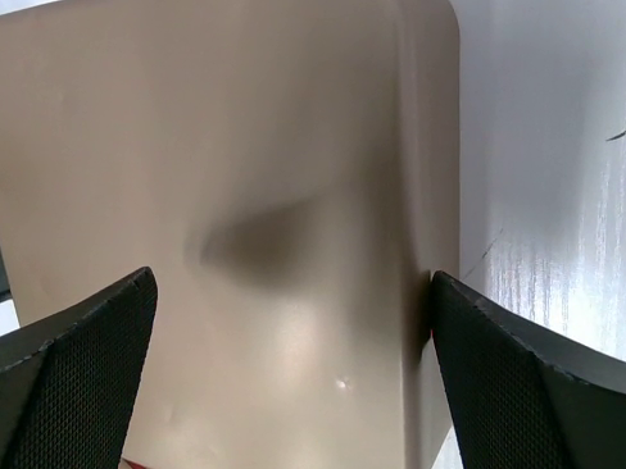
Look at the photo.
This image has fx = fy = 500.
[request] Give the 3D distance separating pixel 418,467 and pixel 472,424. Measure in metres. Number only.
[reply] 0.044
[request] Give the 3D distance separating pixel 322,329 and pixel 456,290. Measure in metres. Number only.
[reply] 0.040
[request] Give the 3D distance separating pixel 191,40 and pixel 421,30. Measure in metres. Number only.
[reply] 0.062
